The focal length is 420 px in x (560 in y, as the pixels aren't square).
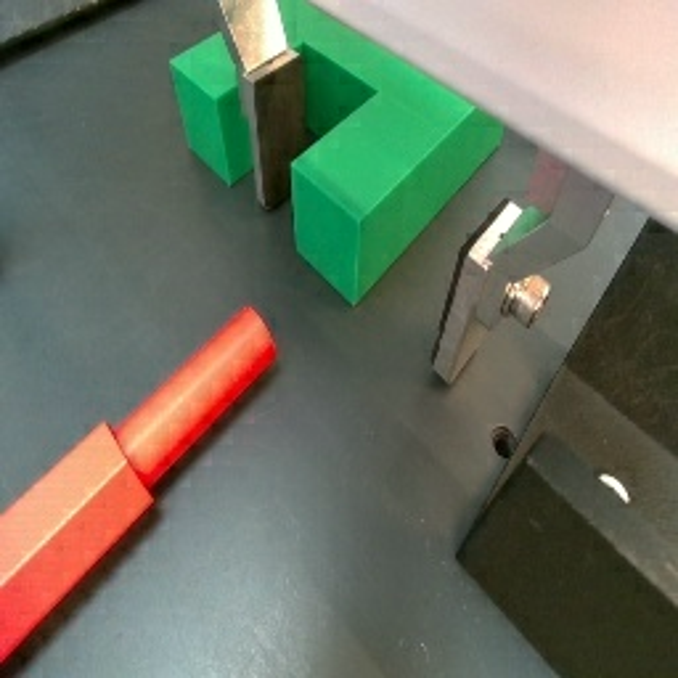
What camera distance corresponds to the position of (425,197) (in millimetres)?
150

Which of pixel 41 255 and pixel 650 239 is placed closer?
pixel 650 239

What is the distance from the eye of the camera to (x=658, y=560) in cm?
6.3

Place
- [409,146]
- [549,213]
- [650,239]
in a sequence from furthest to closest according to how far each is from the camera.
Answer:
[409,146] → [650,239] → [549,213]

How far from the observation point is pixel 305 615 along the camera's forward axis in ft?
0.339

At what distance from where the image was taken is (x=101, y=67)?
21.4 centimetres

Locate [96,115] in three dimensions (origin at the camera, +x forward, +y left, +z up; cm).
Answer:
(19.5, 11.1, 8.1)

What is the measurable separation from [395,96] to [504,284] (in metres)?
0.077

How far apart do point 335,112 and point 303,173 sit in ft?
0.181

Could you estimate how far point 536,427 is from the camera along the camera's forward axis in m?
0.119

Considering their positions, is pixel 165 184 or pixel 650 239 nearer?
pixel 650 239

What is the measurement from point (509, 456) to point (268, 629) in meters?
0.077

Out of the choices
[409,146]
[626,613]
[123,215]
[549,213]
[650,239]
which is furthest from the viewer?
[123,215]

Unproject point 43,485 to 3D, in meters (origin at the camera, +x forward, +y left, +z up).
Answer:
(0.096, 0.067, -0.025)

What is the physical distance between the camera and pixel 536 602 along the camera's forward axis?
0.293 ft

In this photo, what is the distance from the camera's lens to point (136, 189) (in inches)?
6.79

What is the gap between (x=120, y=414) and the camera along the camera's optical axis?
0.416 ft

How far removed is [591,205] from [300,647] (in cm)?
9.9

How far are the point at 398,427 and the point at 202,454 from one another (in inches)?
2.31

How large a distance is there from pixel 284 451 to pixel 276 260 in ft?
0.190

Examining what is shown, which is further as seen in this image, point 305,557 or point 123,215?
point 123,215

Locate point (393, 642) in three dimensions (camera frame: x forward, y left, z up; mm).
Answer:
(101, -15, -55)

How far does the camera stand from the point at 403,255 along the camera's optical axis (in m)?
0.157
